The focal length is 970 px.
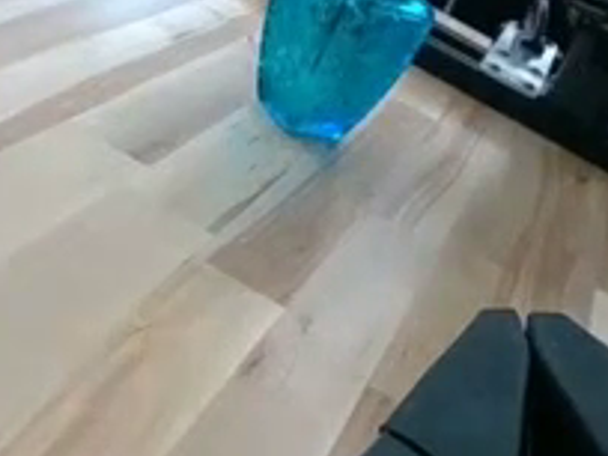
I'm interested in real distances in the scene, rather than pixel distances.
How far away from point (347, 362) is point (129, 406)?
9.7cm

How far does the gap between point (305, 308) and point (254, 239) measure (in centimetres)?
4.7

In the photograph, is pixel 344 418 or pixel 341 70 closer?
pixel 344 418

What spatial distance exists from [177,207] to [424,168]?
0.195 metres

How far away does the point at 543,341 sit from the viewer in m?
0.094

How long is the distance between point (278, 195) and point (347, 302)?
0.265ft

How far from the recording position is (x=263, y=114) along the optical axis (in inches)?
21.56

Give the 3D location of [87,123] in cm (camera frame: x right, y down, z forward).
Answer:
(-9.8, -4.9, 46.5)

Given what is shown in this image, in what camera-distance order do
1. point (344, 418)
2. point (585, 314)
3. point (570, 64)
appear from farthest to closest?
point (570, 64) → point (585, 314) → point (344, 418)

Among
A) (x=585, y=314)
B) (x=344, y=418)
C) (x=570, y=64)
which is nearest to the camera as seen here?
(x=344, y=418)

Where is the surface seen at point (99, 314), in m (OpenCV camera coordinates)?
(-0.070, 0.030, 0.356)

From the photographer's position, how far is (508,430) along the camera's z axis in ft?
0.244

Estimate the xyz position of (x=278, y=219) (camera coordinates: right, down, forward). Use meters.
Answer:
(-0.010, -0.004, 0.461)

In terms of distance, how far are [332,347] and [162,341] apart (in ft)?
0.233

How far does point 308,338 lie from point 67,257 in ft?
0.317

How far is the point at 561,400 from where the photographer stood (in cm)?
8.2

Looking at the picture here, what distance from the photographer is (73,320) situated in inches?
13.76

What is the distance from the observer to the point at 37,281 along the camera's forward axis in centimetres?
35.9

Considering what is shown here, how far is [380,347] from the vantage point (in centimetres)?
40.5

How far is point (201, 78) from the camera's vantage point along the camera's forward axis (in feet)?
1.814

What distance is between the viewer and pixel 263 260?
16.75 inches
